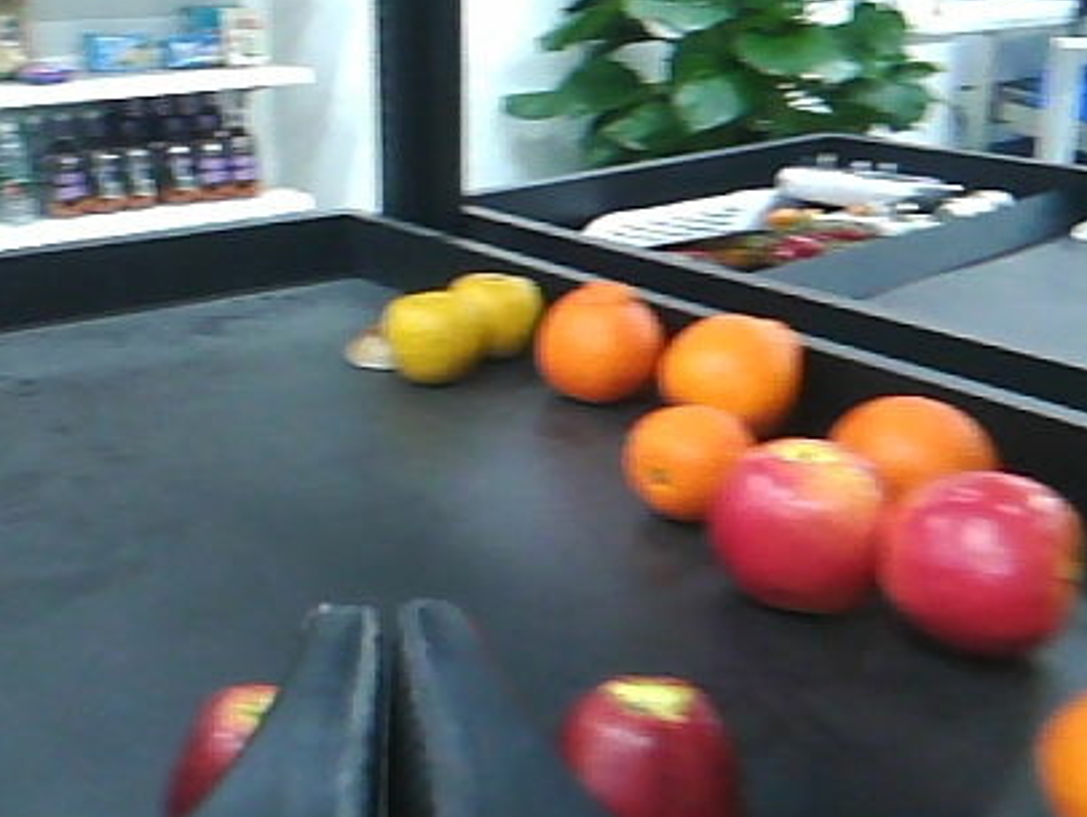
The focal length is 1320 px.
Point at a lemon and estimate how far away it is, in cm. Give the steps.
Position in the image: (432, 333)
Endpoints: (390, 345), (484, 327)
Apparent span = sqrt((484 - 390)^2 + (345 - 327)^2) = 96 px
Physical span: about 8.1 cm
Depth = focal length * physical span / apparent span = 1320 * 8.1 / 96 = 111.4 cm
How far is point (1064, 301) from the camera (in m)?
1.29
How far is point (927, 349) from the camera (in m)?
0.99
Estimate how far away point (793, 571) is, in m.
0.69
